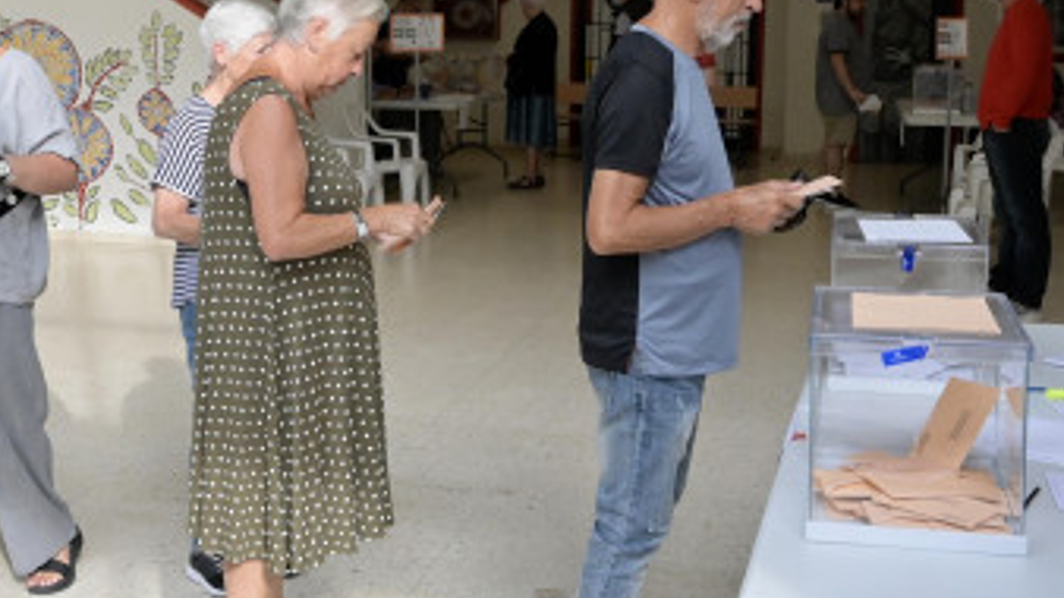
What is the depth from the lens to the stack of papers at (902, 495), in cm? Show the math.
Opposite edges: (813, 485), (1013, 501)
Real size parallel to the image plane ≈ 27.6 cm
Size in pixels = √((1013 − 813)² + (501 − 485)²) = 201 px
Focal length ≈ 1520 px
Depth = focal length × real size / size in pixels = 1520 × 27.6 / 201 = 208.7 cm
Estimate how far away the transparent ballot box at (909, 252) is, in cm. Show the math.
Opposite edges: (829, 248), (987, 256)
Real size parallel to the image plane ≈ 30.1 cm
Size in pixels = √((987 − 829)² + (256 − 248)²) = 158 px
Depth = focal length × real size / size in pixels = 1520 × 30.1 / 158 = 289.6 cm
